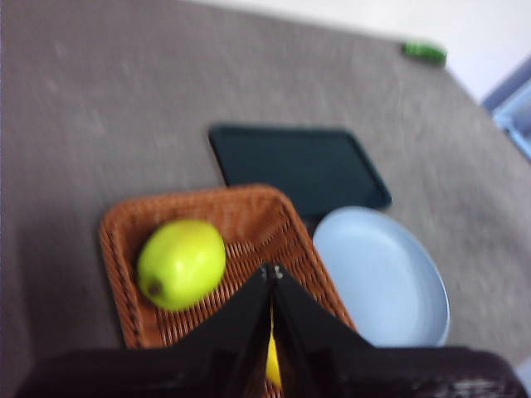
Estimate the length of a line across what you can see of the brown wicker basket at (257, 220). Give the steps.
Physical size: about 19.9 cm
Edges: (108, 275), (317, 254)
Size in pixels = sqrt((317 - 108)^2 + (275 - 254)^2) = 210 px
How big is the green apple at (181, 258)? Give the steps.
Physical size: about 7.5 cm
Edges: (181, 220), (181, 308)
Size in pixels = 308 - 220 = 88 px
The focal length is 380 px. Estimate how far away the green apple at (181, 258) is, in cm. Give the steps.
Depth = focal length * physical size / size in pixels = 380 * 7.5 / 88 = 32.4 cm
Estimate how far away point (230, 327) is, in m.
0.086
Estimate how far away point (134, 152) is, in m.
0.446
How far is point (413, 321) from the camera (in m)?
0.480
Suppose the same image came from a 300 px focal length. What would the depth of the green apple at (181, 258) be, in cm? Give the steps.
Depth = focal length * physical size / size in pixels = 300 * 7.5 / 88 = 25.6 cm
